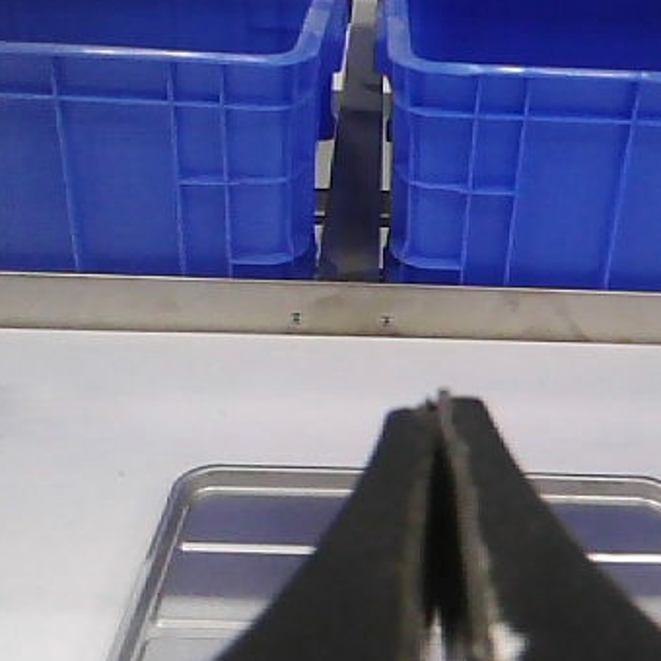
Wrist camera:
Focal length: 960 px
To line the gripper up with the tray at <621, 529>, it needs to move 0.087 meters to the right.
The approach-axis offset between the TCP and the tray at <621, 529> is 0.263 meters.
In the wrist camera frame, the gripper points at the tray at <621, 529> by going down.
